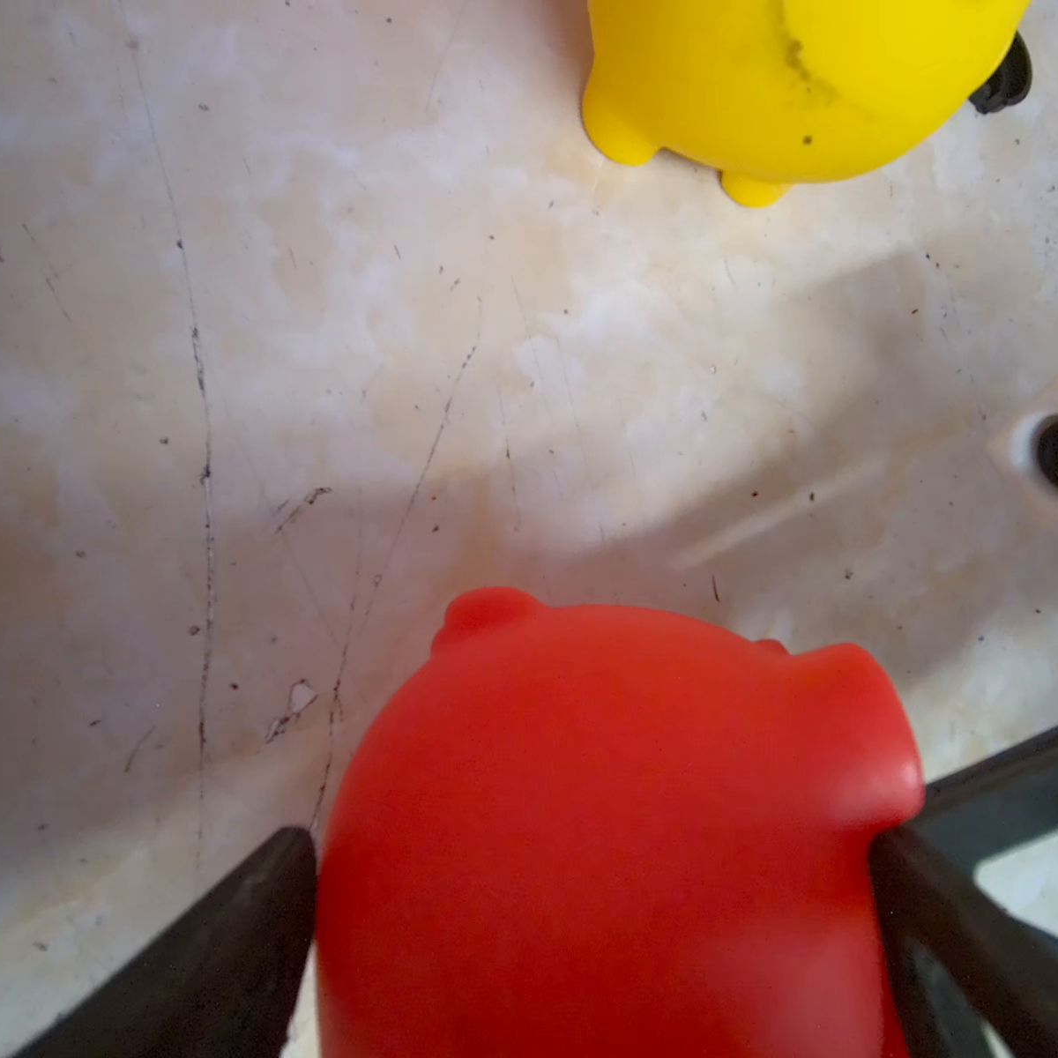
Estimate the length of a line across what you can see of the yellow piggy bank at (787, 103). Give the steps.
True size ≈ 10.2 cm
Edge pixels: (583, 103), (963, 103)
Size in pixels = 963 - 583 = 380 px
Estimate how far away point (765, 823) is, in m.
0.083
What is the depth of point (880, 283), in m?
0.219
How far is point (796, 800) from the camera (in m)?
0.085
